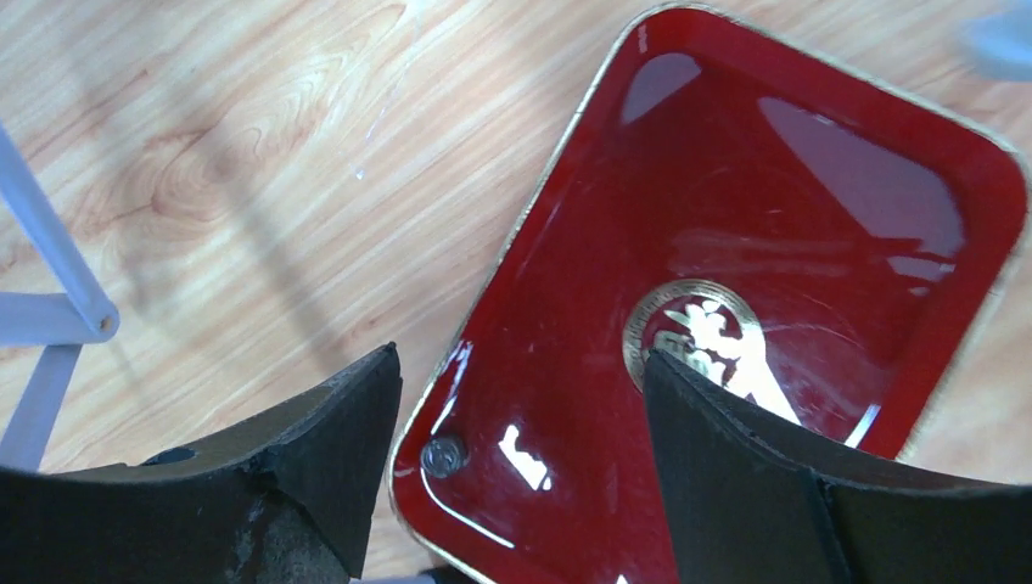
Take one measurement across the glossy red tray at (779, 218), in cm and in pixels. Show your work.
True size ≈ 17.5 cm
Edges: (512, 236), (903, 448)
Size in the image = √((903 - 512)² + (448 - 236)²) = 445 px
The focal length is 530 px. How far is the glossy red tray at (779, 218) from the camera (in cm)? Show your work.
Distance from the camera = focal length · true size / size in the image = 530 · 17.5 / 445 = 20.8 cm
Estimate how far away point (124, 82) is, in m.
0.251
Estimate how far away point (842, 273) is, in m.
0.210
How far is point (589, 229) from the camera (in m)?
0.223
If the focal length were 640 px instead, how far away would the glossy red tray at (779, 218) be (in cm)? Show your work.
Distance from the camera = focal length · true size / size in the image = 640 · 17.5 / 445 = 25.2 cm
